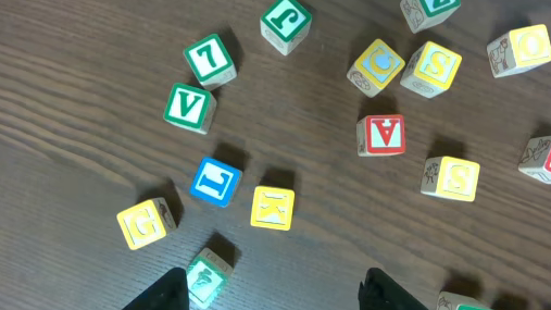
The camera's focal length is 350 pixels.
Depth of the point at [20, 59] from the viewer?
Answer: 300 mm
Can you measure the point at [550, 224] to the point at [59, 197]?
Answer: 414 mm
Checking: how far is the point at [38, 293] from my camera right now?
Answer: 287 mm
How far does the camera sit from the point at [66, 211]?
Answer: 292 mm
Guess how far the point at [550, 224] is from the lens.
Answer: 295 mm
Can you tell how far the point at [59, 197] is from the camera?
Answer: 292 mm
